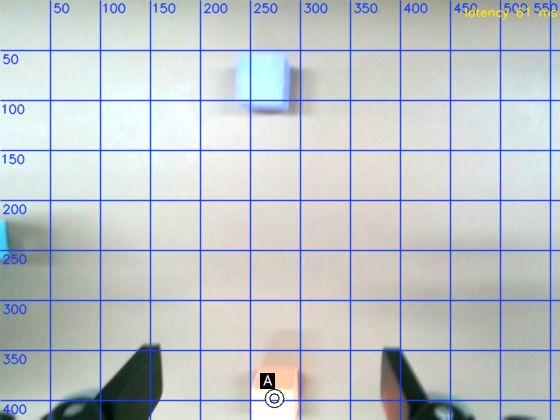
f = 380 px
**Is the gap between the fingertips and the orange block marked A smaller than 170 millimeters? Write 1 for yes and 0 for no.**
0

